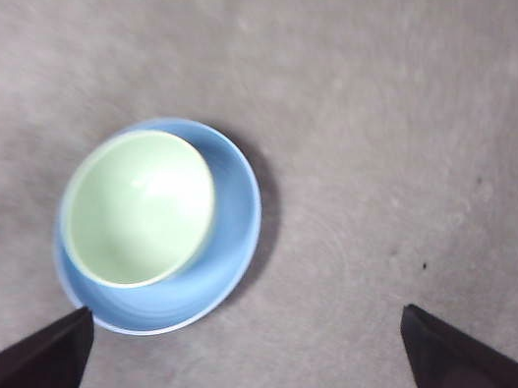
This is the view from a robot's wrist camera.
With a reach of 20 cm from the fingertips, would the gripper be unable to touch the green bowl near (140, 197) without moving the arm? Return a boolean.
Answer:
true
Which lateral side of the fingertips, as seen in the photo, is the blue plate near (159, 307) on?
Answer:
left
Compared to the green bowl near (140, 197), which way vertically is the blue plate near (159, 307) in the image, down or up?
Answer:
down
